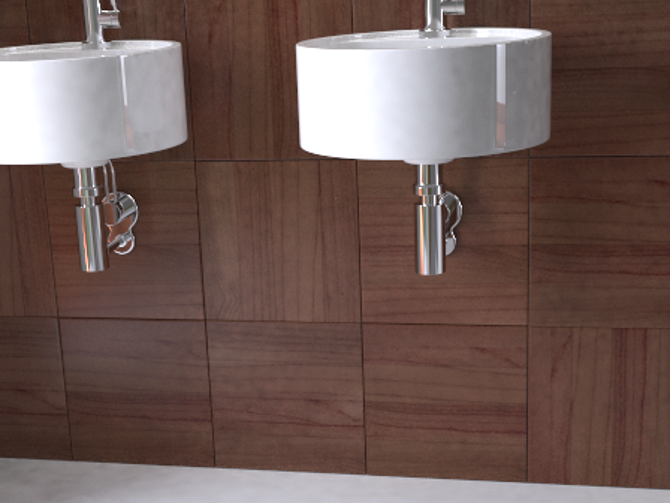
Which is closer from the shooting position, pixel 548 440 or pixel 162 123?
pixel 162 123

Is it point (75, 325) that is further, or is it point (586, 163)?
point (75, 325)

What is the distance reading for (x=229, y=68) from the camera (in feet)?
8.22

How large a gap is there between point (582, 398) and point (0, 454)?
4.02ft

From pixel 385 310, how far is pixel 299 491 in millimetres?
392

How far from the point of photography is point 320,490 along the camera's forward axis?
8.45 feet

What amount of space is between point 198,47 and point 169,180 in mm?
261

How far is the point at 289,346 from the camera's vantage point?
261 centimetres

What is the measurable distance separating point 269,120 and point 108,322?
0.54 m

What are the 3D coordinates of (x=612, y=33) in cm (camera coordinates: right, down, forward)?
(48, -37, 236)

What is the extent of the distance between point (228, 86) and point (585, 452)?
97 cm

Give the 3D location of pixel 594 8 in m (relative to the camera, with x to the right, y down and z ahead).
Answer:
(0.45, -0.42, 2.36)

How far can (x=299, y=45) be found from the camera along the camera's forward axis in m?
2.18

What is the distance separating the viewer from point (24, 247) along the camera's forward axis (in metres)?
2.67

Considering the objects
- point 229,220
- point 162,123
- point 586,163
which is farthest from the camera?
point 229,220

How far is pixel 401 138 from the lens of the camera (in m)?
2.05

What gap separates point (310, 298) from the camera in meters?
2.58

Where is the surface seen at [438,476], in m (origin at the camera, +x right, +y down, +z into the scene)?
(0.21, 0.44, 2.61)

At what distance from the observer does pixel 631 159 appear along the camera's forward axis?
7.88ft

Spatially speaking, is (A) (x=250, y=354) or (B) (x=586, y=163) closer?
(B) (x=586, y=163)

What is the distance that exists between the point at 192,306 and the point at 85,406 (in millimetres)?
333

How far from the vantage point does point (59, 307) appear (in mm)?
2685

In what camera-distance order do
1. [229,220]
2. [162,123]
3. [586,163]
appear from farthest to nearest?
[229,220]
[586,163]
[162,123]
